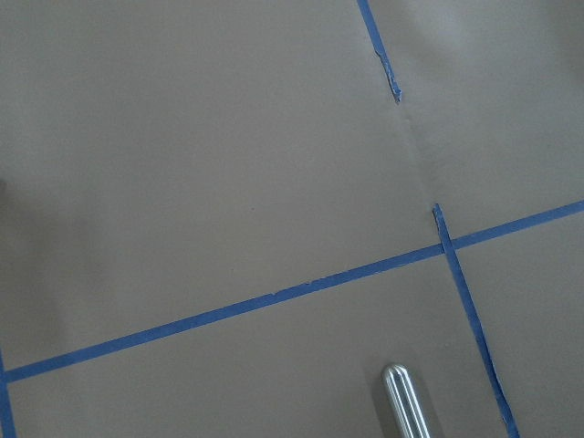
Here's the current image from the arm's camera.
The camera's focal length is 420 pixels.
Operator: does pixel column 204, row 216 sit further than 80 centimetres away from the lens
[a] Yes [b] No
Robot: [b]
Operator: the depth at pixel column 221, row 225?
[a] 38 centimetres [b] 21 centimetres
Robot: [a]
Operator: From where this photo was taken, how far away is pixel column 362, row 52?
[a] 17 centimetres [b] 65 centimetres [c] 27 centimetres [d] 42 centimetres
Robot: [d]
Operator: Has pixel column 432, row 204 got more than 30 centimetres of space between it and the camera?
[a] Yes [b] No
Robot: [a]
Operator: How far is pixel column 164, row 372 from me, looking through this camera?
[a] 77 centimetres [b] 166 centimetres [c] 36 centimetres [d] 17 centimetres
Robot: [c]
Operator: If you measured straight from pixel column 432, row 204 to pixel column 164, row 372 with a ruler, what would you get?
[a] 28 centimetres [b] 12 centimetres [c] 8 centimetres [d] 18 centimetres
Robot: [a]
